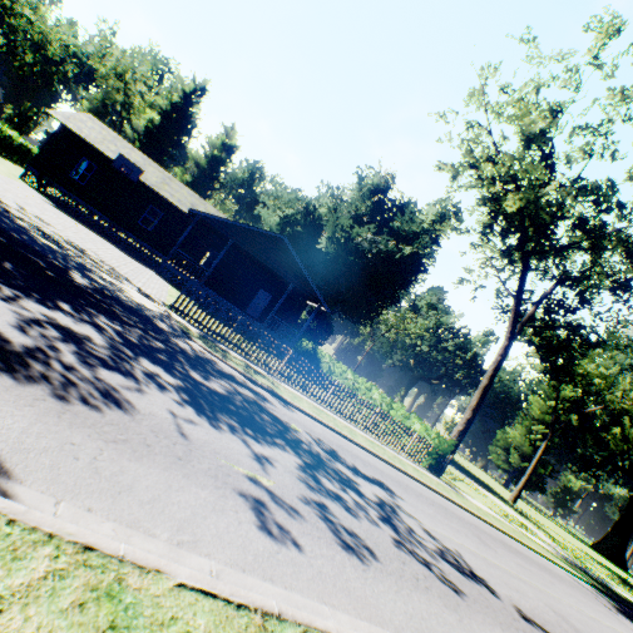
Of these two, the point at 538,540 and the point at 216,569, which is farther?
the point at 538,540

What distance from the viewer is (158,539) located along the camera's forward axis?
11.1 ft

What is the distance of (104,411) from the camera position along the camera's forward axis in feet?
15.5

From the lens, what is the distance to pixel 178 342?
10614 mm

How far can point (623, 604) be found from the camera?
2037 centimetres

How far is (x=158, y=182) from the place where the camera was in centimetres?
2889

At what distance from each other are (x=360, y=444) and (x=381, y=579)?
8589 mm

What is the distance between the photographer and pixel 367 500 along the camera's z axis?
27.2 ft

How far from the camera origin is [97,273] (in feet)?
39.2

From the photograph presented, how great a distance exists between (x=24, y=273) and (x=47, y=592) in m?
7.10

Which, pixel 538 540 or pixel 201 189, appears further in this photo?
pixel 201 189

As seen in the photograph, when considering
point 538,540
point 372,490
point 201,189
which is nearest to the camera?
point 372,490

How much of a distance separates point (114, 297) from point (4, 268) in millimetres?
3529

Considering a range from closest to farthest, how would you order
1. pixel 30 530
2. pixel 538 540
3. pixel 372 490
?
pixel 30 530 < pixel 372 490 < pixel 538 540

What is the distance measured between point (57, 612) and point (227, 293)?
29.6 m

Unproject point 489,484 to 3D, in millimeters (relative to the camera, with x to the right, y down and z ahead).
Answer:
(20023, 19361, 47015)

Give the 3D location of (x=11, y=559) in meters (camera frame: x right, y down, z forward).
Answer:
(-1.70, 1.35, 2.28)

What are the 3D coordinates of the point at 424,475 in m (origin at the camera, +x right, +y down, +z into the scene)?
(4.43, 6.51, 16.69)

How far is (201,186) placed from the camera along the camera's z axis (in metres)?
63.6

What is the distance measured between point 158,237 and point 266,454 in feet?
83.8

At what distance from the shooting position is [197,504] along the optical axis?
4211 mm

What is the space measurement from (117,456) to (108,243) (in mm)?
22502

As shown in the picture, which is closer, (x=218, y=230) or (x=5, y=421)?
(x=5, y=421)
